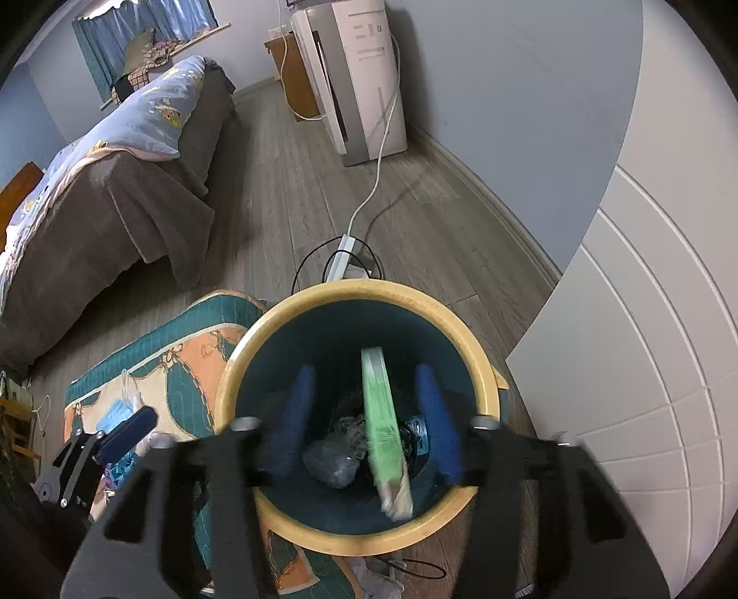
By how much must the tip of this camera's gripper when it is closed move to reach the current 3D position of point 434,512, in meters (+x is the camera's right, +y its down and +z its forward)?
(0.052, 0.126, 0.041)

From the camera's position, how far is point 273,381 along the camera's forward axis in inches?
11.98

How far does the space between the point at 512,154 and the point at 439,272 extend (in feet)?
1.00

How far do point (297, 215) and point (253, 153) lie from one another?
25.64 inches

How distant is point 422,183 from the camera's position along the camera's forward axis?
30.20 inches

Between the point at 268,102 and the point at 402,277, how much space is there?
1949 millimetres

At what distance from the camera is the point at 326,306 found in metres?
0.30

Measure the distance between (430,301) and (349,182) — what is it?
2.264 feet

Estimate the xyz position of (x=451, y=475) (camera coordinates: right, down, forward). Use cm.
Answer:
(2.5, 5.1, 6.9)

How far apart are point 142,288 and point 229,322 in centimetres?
77.5

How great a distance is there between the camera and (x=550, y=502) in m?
0.05

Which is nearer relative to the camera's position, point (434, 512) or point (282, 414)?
point (282, 414)

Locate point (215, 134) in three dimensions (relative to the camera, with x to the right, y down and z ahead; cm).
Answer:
(-75.4, -84.5, 109.9)

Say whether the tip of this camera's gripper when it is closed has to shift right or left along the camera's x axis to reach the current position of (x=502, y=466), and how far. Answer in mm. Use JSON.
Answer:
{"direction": "right", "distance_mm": 36}

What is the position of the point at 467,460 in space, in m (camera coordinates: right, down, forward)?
(0.029, 0.046, 0.068)

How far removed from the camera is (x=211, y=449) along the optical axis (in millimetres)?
66

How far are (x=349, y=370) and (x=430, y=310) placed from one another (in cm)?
18.6

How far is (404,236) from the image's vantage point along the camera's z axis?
26.39 inches

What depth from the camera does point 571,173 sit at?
32.8 cm

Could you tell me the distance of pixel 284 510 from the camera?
7.63 inches

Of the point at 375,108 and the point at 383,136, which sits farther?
the point at 383,136

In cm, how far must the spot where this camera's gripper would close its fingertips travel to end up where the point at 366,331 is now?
20.1

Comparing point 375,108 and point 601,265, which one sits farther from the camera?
point 375,108

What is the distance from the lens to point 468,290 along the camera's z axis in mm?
563

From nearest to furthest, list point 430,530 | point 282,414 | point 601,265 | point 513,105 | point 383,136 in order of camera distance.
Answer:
point 282,414 < point 430,530 < point 601,265 < point 513,105 < point 383,136

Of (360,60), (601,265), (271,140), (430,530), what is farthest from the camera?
(271,140)

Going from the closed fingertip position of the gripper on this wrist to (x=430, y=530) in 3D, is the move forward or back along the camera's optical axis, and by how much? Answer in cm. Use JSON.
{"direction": "forward", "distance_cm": 3.0}
